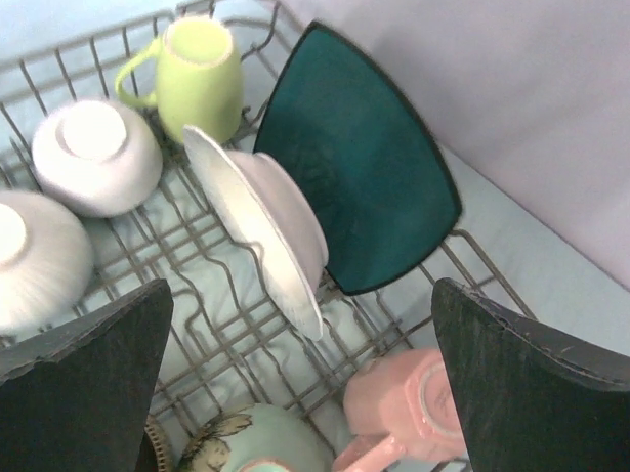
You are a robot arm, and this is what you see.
**Question:** Camera distance of pixel (x=483, y=191) (inches)? A rough figure will do.
**Answer:** 20

**Question:** Where along the depth axis is pixel (x=289, y=385), counting from the camera (inches)? A rough figure will do.
**Answer:** 15

**Question:** Depth-wise, which is further back, pixel (x=0, y=434) or pixel (x=616, y=295)?
**Answer:** pixel (x=616, y=295)

**Question:** Could you tell me how far apart pixel (x=551, y=200) and pixel (x=45, y=422) really are (inches)? A rough figure will do.
**Answer:** 20

**Question:** camera to pixel (x=430, y=201) distance pls
Give it in inches. A rough figure will do.
**Answer:** 11

**Question:** Is pixel (x=551, y=200) located more distant from the camera compared to pixel (x=45, y=422)? Return a boolean.
**Answer:** True

**Question:** Any idea how far pixel (x=0, y=434) is from pixel (x=483, y=191) (inches)? A rough figure will do.
**Answer:** 20

